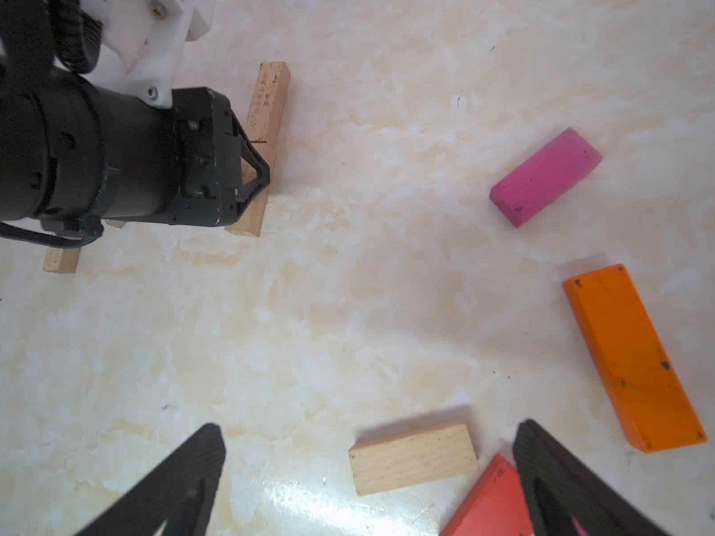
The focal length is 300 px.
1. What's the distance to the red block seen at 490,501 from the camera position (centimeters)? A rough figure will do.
~17cm
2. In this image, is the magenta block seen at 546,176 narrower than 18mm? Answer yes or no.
no
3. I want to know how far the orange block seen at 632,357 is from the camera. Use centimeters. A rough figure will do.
~16cm
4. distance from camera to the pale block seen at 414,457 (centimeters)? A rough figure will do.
~18cm
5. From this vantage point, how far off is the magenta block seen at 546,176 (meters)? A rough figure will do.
~0.19m
